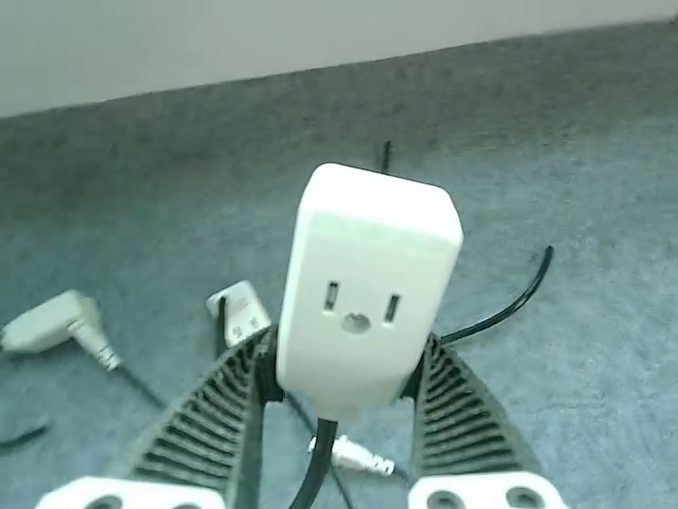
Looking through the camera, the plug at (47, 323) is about 307mm away.
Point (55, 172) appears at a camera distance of 376mm.
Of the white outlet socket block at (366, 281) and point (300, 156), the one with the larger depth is point (300, 156).
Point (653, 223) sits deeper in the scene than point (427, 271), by 260mm.
